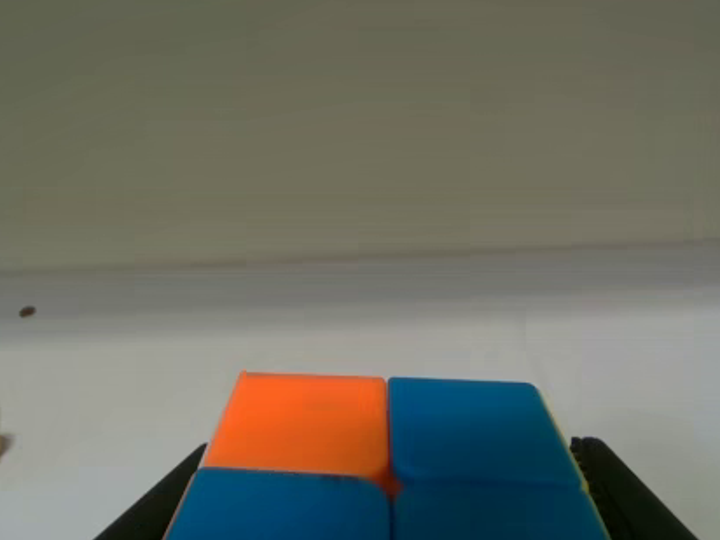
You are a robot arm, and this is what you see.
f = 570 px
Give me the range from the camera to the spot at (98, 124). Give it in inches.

11.2 inches

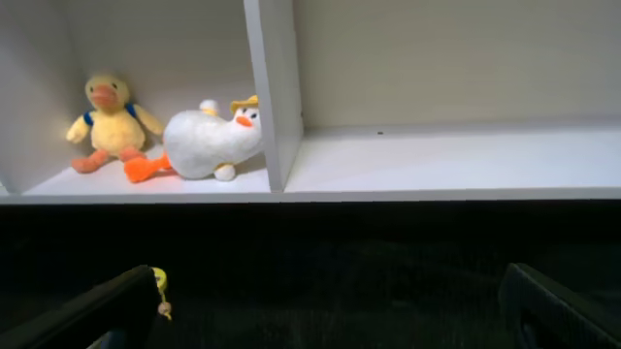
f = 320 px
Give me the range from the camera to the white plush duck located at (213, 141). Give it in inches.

13.1 inches

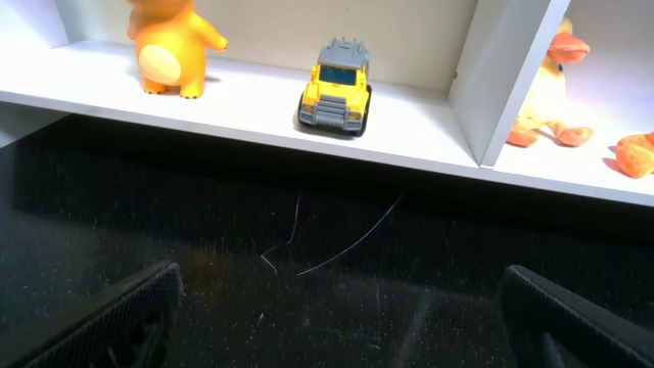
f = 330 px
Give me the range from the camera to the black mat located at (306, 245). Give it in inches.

12.5 inches

